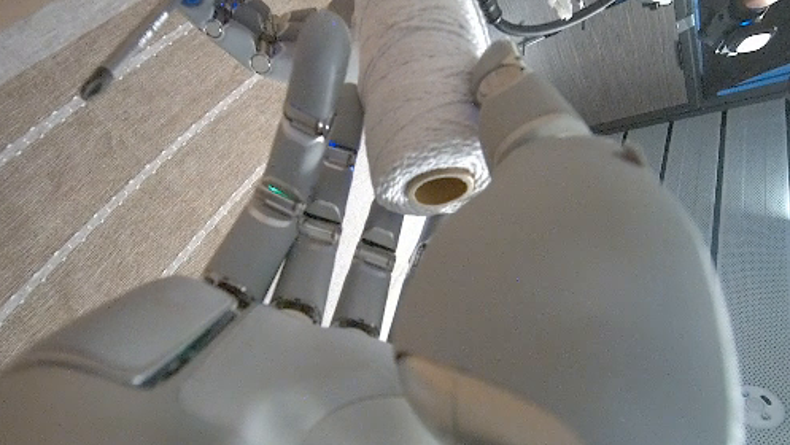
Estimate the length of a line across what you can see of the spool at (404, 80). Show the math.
Real size ≈ 4.1 cm
Edge pixels: (358, 80), (476, 80)
Size in pixels = 476 - 358 = 118 px
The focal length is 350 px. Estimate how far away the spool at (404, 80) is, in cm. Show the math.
Depth = focal length * real size / size in pixels = 350 * 4.1 / 118 = 12.2 cm
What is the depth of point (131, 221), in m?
0.482
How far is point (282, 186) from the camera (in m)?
0.108
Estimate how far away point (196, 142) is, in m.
0.541
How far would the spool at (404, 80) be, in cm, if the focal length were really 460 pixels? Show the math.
Depth = focal length * real size / size in pixels = 460 * 4.1 / 118 = 16.0 cm
